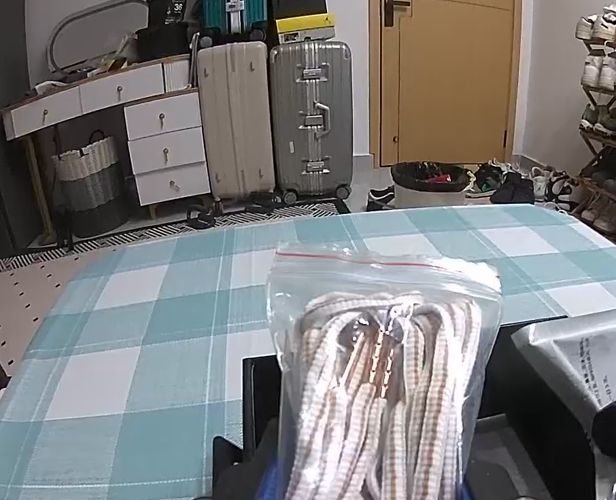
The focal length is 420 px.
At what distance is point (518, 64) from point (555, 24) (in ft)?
1.29

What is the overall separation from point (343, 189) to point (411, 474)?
1.88m

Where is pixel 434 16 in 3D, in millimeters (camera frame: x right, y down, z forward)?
(649, -1363, 2040)

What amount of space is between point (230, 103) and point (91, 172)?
71.1 cm

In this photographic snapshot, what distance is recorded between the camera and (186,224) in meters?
1.82

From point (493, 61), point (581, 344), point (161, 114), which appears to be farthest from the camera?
point (493, 61)

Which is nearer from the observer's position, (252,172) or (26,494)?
(26,494)

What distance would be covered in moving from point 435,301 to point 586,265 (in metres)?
0.39

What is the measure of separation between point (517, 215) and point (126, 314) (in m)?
0.51

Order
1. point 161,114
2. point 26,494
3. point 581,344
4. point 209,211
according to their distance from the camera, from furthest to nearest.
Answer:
point 209,211 > point 161,114 > point 26,494 > point 581,344

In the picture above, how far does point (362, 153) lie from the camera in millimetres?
2381

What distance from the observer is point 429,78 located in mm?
2210

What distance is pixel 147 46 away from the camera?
1.61 metres

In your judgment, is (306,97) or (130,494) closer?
(130,494)

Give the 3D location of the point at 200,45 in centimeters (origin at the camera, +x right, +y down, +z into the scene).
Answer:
(-48.6, -90.3, 163.7)

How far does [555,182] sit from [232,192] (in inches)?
60.89

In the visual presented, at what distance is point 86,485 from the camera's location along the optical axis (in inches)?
7.89

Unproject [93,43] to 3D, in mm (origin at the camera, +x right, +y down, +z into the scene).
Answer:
(-1139, -1117, 1786)

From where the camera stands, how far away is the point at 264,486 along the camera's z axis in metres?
0.08

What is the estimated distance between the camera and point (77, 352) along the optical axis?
0.32 m

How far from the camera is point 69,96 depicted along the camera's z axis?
1573 millimetres

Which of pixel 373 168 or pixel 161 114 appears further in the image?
pixel 373 168

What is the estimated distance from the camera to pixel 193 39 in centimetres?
163.2
